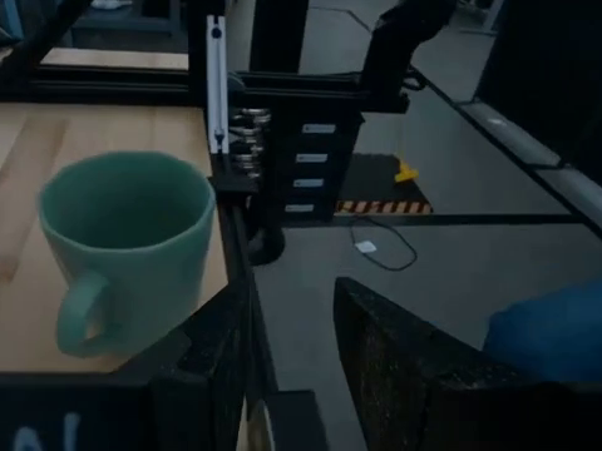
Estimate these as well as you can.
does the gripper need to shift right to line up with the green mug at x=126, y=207 Nope.
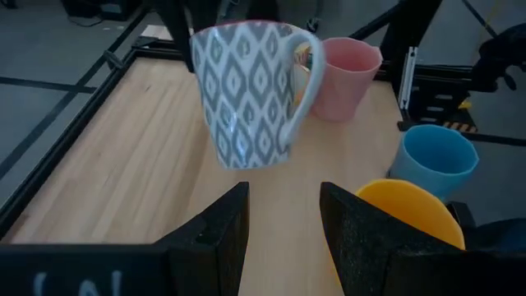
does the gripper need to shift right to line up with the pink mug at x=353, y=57 Yep.
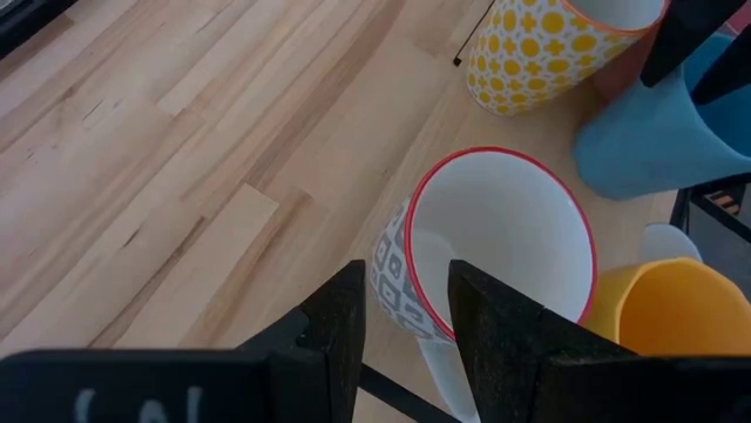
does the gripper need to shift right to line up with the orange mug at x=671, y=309 Yep.
